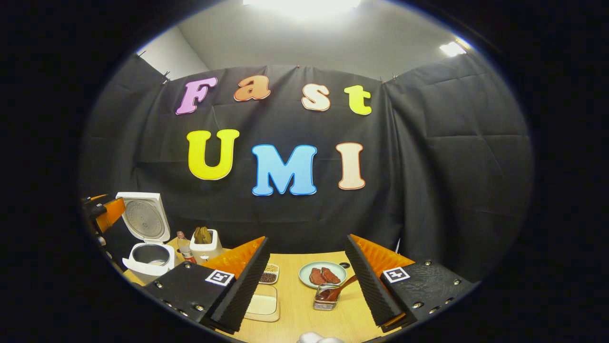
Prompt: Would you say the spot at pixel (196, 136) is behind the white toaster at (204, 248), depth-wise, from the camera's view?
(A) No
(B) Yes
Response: (B)

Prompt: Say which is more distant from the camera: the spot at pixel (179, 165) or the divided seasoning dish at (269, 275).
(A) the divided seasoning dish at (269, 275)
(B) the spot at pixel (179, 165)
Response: (B)

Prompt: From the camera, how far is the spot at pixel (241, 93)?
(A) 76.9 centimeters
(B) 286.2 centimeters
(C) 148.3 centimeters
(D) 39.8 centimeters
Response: (A)

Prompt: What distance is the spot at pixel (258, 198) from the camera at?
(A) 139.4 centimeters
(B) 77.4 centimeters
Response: (B)

